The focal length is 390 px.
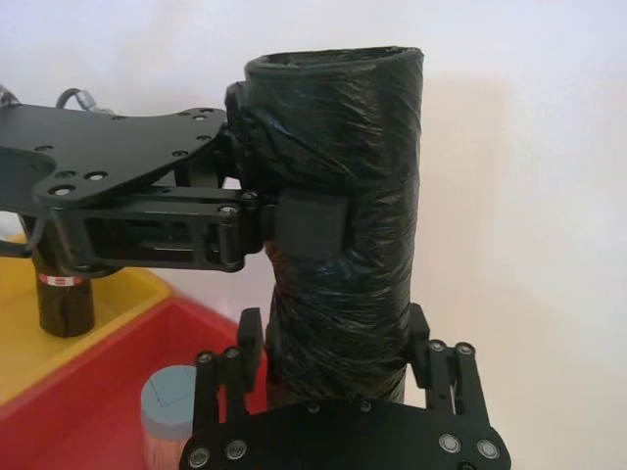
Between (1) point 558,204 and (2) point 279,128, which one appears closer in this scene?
(2) point 279,128

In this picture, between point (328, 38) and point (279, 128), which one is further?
point (328, 38)

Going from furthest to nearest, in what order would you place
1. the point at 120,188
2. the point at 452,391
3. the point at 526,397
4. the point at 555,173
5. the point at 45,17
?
the point at 45,17, the point at 526,397, the point at 555,173, the point at 452,391, the point at 120,188

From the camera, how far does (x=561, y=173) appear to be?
201mm

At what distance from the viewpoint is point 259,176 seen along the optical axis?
114 mm

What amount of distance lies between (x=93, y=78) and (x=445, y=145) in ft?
1.015

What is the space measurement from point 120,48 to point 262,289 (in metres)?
0.232

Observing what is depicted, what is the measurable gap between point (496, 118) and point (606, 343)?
0.478ft

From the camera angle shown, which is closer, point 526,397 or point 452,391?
point 452,391

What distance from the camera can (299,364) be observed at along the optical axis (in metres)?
0.141

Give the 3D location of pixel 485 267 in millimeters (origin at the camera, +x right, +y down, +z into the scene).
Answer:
(106, 20, 239)

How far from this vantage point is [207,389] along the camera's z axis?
5.15 inches

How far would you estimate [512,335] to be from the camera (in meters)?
0.246

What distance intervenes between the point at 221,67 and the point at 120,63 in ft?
0.353

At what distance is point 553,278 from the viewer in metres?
0.223

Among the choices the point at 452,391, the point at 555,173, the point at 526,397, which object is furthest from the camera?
the point at 526,397

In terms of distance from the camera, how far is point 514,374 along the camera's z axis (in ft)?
0.833

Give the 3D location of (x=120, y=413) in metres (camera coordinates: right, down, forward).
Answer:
(-0.166, 0.153, 0.326)

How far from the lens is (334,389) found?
0.141m

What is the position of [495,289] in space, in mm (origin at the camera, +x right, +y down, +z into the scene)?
(113, 34, 241)

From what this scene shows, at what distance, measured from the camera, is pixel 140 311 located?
0.347 metres

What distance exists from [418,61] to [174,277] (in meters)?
0.343
